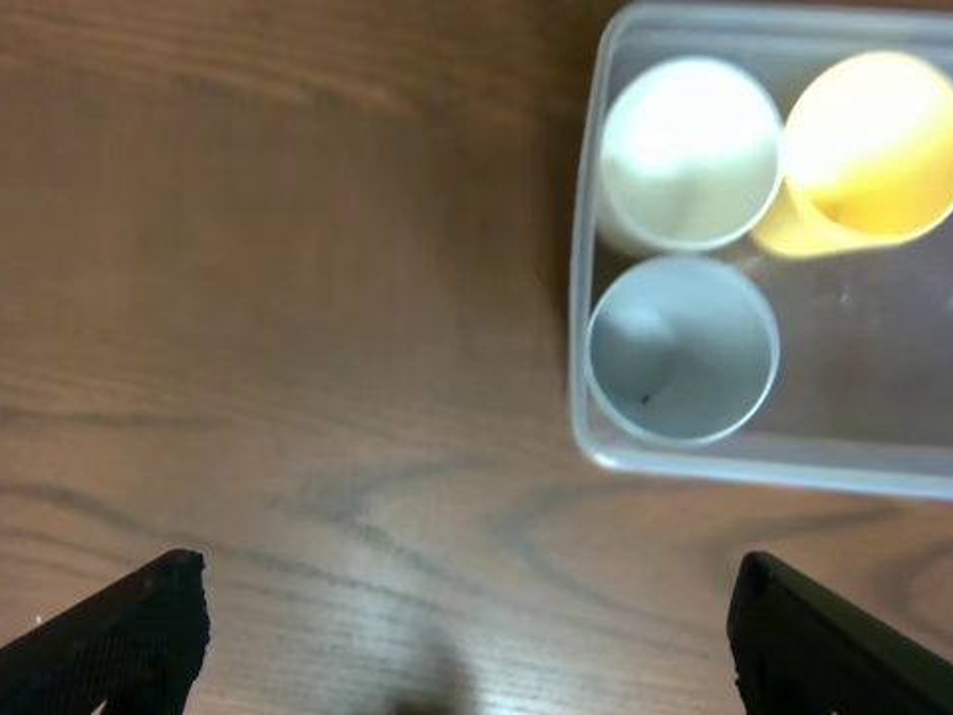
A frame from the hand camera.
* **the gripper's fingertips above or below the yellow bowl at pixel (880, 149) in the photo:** below
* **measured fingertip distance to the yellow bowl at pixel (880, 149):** 29.8 cm
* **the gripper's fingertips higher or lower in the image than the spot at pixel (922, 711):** higher
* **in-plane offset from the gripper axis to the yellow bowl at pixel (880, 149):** 19.0 cm to the right, 3.0 cm up
